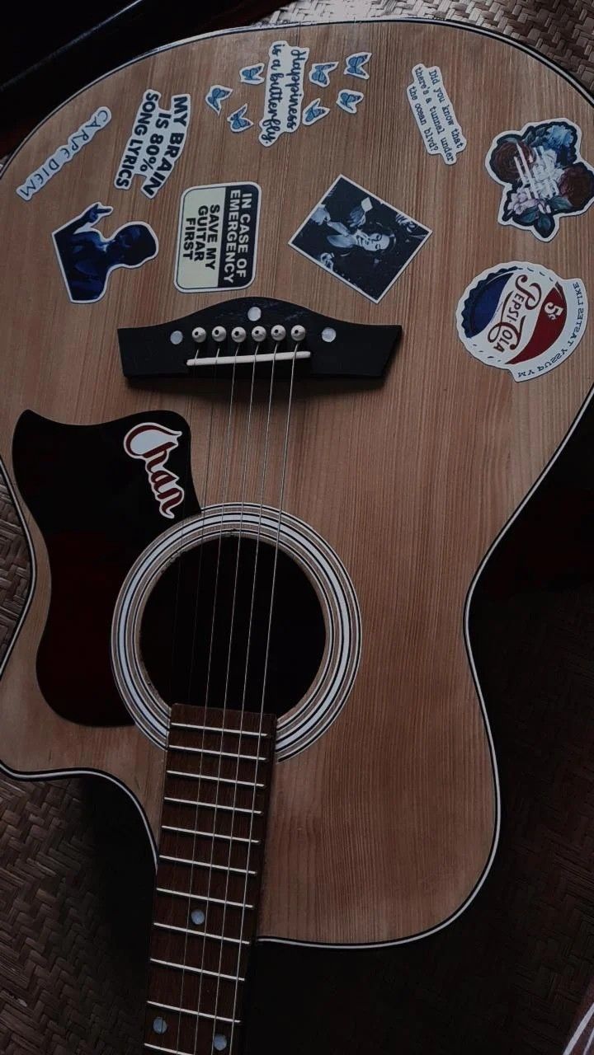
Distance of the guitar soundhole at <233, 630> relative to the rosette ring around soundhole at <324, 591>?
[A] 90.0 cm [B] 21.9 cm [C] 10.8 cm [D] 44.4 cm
[C]
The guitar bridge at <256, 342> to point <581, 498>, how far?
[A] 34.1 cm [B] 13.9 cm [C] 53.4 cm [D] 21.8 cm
[D]
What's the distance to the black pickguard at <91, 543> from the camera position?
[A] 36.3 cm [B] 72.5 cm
[B]
